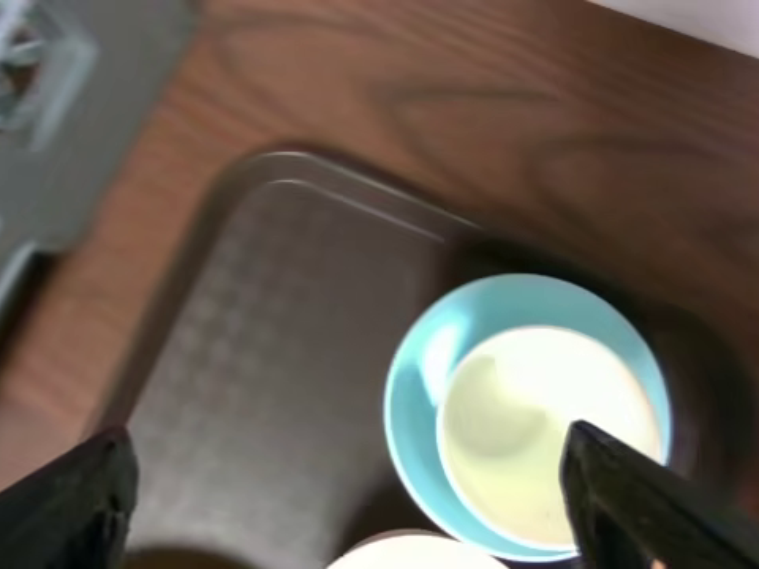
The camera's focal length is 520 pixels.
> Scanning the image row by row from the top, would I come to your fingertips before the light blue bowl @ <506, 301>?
no
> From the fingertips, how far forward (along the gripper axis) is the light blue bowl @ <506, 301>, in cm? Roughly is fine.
12 cm
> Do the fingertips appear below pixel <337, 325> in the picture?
yes
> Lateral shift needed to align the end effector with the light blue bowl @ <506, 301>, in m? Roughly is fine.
right 0.07 m
